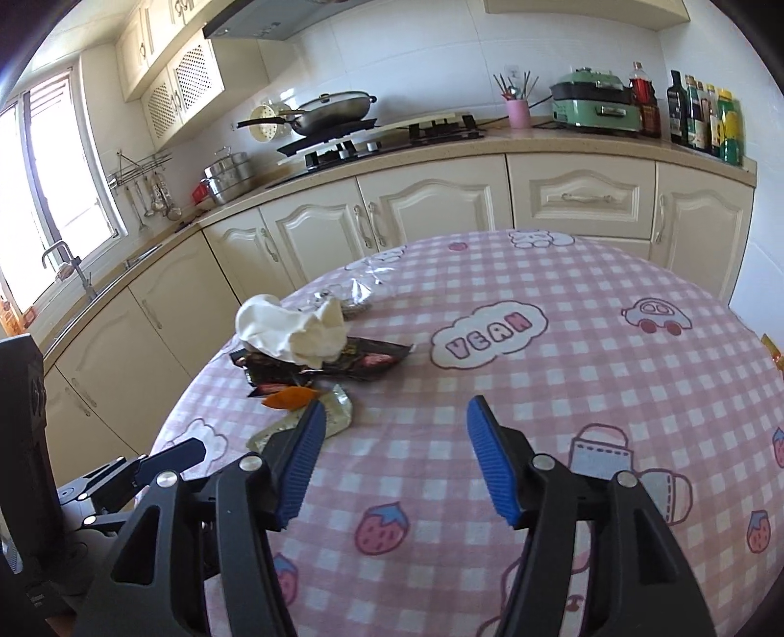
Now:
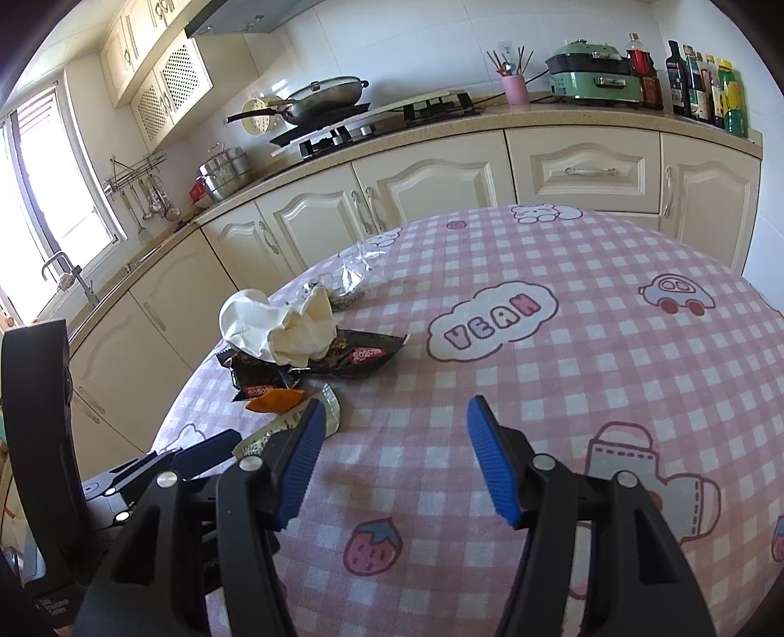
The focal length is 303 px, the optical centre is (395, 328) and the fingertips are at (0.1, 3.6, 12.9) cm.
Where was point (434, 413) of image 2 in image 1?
[437, 412]
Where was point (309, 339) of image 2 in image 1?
[324, 343]
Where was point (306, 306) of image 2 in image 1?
[321, 313]
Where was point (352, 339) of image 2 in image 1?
[361, 346]
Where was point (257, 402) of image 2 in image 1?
[273, 398]
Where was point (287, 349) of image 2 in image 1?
[305, 350]
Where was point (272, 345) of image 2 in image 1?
[292, 346]
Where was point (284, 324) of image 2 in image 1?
[305, 328]
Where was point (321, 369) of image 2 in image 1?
[334, 371]
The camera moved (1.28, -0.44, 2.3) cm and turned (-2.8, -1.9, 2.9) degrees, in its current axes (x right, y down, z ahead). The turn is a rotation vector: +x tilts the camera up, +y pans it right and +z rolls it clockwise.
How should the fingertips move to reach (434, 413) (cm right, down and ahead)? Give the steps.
In image 1: (437, 412)
Lens distortion: small
Without the rotation = (437, 412) rotated by (2.8, 1.9, -2.9) degrees = (451, 394)
Disparity in y = 394 - 413 = -19 px
Pixels from centre = 394 - 328 = 66 px
Depth = (focal length * move down - pixels from centre * move ahead) / disparity = (303 * (-0.44) - 66 * 2.3) / (-19) = (-133.32 - 151.8) / (-19) = -285.12 / (-19) = 15.0 cm
Right of the camera ~ 2.0 cm
Down from the camera ~ 4.4 cm
From the fingertips = (right, down, depth) - fingertips = (2.0, 4.4, 15.0) - (0.1, 3.6, 12.9) = (1.9, 0.8, 2.1) cm
Between the fingers? no
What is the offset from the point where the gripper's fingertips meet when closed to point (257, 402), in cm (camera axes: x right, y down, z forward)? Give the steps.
In image 1: (273, 398)
Lens distortion: too large to triangulate
Depth ~ 17.8 cm
Right of the camera ~ -8.9 cm
Down from the camera ~ 4.8 cm
From the fingertips = (right, down, depth) - fingertips = (-8.9, 4.8, 17.8) - (0.1, 3.6, 12.9) = (-9.0, 1.2, 4.9) cm
Between the fingers? no
